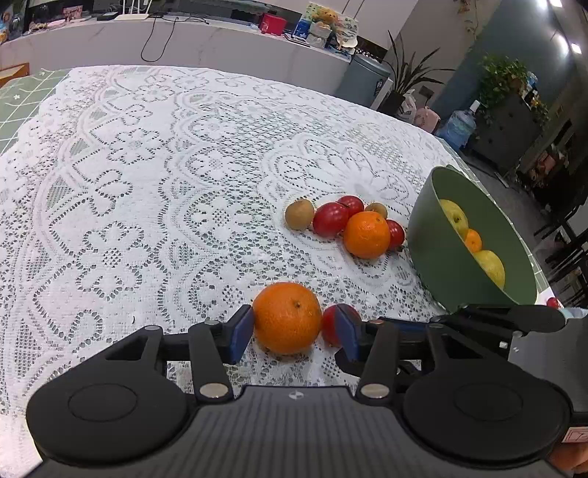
If we want the orange at (289, 316) and the red fruit at (397, 233) less likely to touch, which way should the orange at (289, 316) be nudged sideways in the picture, left or right? Answer: left
If a grayscale depth render shows close things white and distant things black, which would be blacker, the orange at (289, 316) or the red fruit at (397, 233)? Answer: the red fruit
Would the red tomato at (331, 218) have a smaller row number than the orange at (289, 316) in an image array where row 0 is the top? Answer: yes
